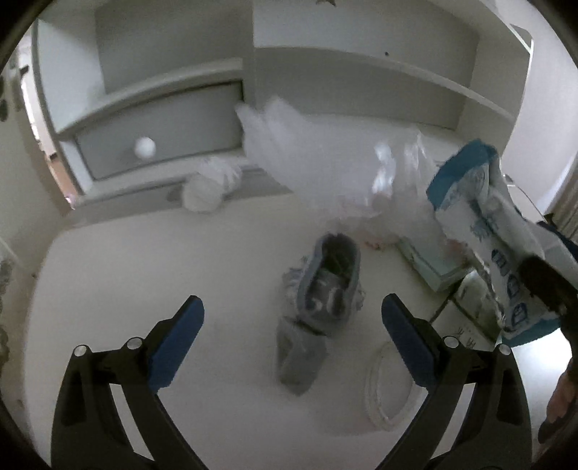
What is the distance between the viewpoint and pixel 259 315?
164 mm

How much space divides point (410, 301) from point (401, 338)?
0.10m

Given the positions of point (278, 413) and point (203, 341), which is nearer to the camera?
point (278, 413)

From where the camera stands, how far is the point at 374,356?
5.48 inches

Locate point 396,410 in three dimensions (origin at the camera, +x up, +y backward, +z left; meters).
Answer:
(-0.125, -0.106, -0.077)

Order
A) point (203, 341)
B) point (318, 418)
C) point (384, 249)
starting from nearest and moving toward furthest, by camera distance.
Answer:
point (318, 418)
point (203, 341)
point (384, 249)

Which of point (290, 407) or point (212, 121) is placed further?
point (212, 121)

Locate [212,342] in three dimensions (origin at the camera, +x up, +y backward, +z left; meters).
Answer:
(-0.080, -0.147, 0.056)

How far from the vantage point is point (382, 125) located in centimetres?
40.6

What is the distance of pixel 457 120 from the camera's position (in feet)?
1.28

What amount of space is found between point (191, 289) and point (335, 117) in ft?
1.30

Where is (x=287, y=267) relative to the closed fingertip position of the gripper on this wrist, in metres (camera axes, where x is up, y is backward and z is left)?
(0.006, -0.063, -0.001)

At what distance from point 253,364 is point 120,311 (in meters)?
0.13

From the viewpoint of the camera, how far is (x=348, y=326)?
0.516 feet

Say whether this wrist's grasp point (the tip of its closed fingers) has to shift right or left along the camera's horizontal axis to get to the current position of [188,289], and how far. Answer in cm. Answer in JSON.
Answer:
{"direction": "left", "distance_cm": 8.5}

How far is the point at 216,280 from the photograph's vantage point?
0.18 meters

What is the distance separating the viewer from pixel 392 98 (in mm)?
361

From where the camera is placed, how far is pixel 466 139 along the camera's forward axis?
39.4cm

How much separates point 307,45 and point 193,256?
0.37m

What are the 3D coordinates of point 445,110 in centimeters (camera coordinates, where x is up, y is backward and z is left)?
(30.2, -37.2, -38.2)

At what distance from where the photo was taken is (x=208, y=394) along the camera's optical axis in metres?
0.12

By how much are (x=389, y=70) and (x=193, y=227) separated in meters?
0.44

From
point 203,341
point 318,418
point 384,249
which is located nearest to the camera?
point 318,418

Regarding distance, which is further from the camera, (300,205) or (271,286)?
(300,205)

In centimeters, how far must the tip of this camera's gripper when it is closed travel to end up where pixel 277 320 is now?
4.4

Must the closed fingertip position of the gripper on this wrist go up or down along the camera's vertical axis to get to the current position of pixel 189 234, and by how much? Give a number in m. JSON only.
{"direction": "up", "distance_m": 0.036}

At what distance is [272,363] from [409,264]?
0.505ft
